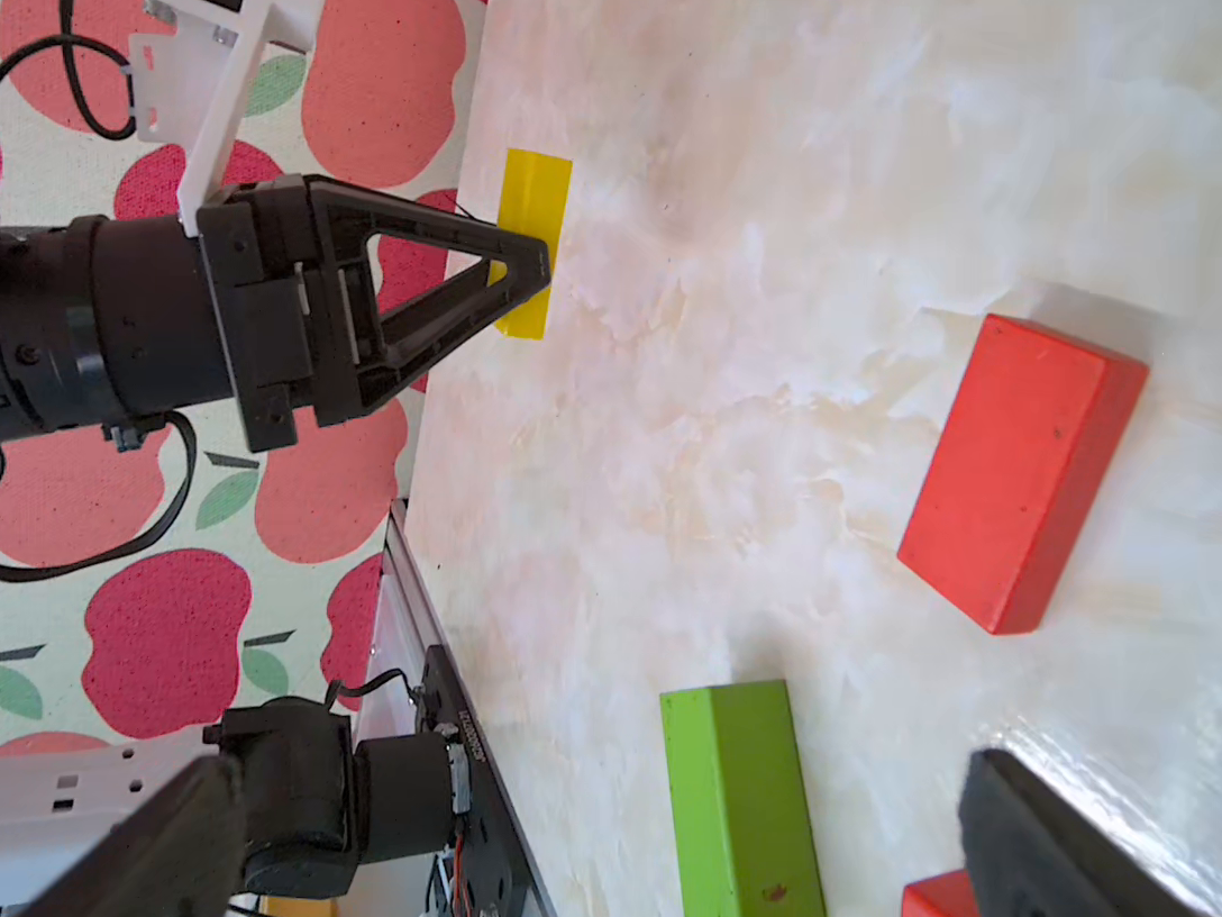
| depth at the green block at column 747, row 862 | 21.0 cm |
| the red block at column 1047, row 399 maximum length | 6.0 cm |
